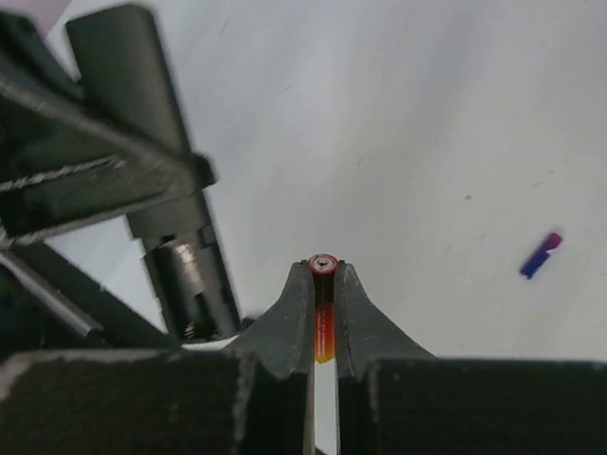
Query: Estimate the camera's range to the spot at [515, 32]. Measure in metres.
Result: It's about 0.401 metres away.
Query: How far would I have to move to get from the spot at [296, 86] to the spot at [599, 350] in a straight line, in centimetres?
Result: Straight line: 36.1 centimetres.
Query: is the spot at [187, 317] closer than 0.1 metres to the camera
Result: No
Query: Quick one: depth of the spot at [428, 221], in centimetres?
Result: Roughly 38.5 centimetres from the viewpoint.
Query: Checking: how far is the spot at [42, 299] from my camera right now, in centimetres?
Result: Looks like 48.9 centimetres.
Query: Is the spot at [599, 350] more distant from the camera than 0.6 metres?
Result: No
